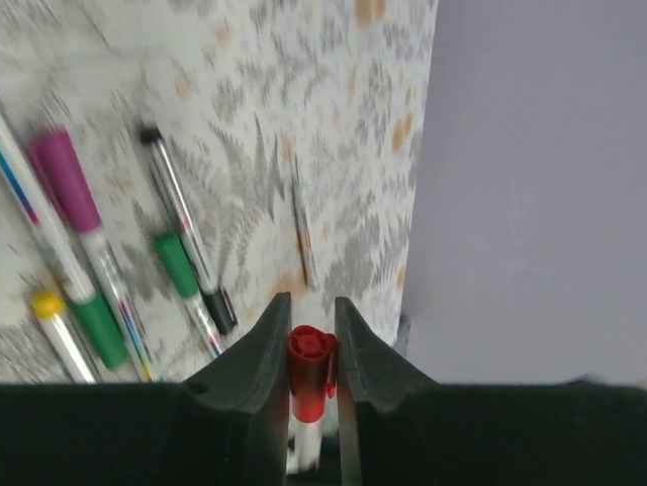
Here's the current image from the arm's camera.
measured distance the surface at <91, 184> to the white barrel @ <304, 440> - 14.5 in
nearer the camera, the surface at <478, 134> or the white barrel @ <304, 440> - the white barrel @ <304, 440>
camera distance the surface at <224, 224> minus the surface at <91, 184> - 3.3 in
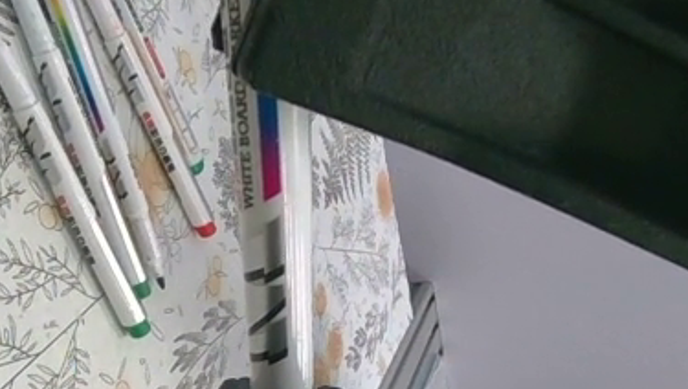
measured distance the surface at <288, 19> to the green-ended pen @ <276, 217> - 1.2 in
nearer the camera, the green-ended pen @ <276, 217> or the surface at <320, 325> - the green-ended pen @ <276, 217>
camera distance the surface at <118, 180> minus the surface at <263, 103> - 8.1 in
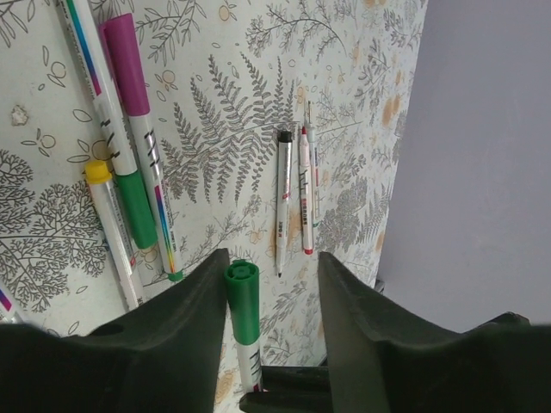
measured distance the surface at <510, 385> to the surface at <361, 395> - 1.6 in
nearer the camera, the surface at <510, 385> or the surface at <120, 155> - the surface at <510, 385>
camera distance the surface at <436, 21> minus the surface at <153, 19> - 16.7 in
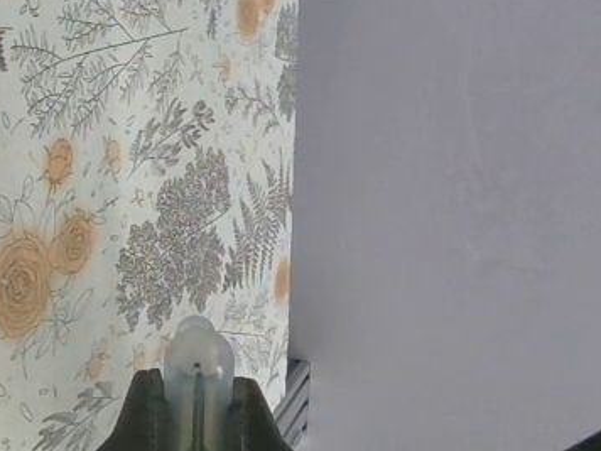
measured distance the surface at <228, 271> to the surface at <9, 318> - 9.5 in
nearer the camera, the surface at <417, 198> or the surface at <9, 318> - the surface at <9, 318>
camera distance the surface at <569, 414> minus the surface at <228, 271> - 6.8 in
